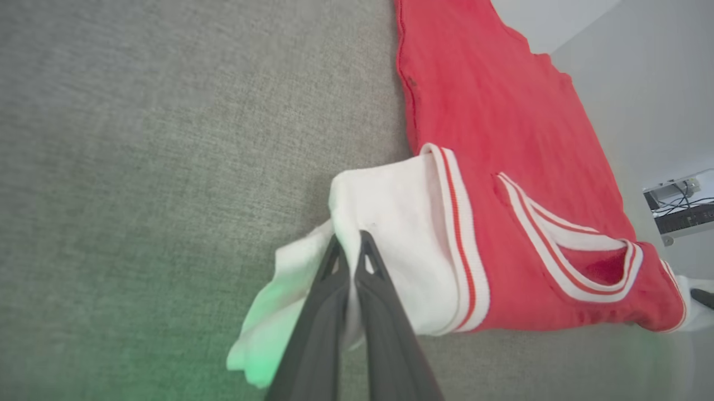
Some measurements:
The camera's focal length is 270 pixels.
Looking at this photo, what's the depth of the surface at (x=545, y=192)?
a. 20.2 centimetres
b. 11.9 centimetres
a. 20.2 centimetres
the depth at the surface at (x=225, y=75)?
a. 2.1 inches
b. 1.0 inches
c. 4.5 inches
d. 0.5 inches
c. 4.5 inches
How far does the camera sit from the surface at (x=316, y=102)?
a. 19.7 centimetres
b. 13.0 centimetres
b. 13.0 centimetres
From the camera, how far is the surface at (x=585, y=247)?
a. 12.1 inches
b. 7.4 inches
b. 7.4 inches
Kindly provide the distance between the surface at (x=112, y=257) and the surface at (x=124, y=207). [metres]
0.016 metres
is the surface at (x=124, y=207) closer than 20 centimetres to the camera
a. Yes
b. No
a. Yes
